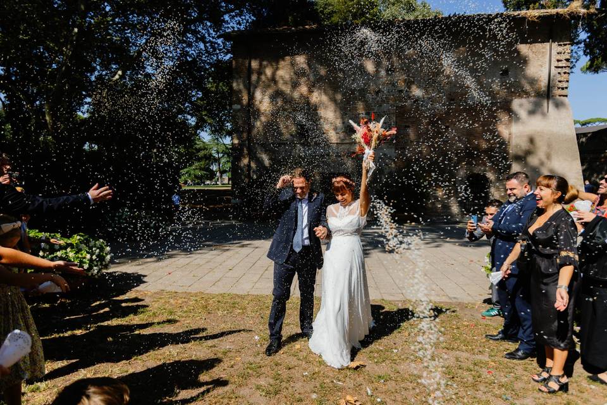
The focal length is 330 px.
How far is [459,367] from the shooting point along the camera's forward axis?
3723mm

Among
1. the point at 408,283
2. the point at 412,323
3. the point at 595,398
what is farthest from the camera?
the point at 408,283

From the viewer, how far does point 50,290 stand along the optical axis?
2.59 meters

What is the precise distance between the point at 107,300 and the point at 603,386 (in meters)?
7.09

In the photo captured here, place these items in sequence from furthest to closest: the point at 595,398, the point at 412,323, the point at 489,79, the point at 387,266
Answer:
the point at 489,79
the point at 387,266
the point at 412,323
the point at 595,398

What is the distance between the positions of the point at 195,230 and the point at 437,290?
1120cm

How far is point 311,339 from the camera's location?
4.11 m

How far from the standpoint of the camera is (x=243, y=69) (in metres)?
19.4

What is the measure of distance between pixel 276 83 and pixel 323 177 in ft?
20.2

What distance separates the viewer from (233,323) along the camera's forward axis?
4.99 m

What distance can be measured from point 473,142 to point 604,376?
54.2ft

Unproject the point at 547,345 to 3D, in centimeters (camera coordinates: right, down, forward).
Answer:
(249, 146, 335)

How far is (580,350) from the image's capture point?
348 centimetres

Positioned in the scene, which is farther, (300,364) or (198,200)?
(198,200)

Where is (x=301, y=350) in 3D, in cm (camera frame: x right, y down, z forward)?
(-3, 185, 409)

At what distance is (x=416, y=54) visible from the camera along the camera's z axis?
18.0m

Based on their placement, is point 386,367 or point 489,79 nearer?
point 386,367

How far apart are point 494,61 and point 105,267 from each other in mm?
19919

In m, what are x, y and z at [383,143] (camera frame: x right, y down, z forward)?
(4.51, -3.30, 18.50)

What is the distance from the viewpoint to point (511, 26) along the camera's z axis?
17094mm

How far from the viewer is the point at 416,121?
18.2 meters

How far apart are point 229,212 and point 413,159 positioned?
11.5 metres
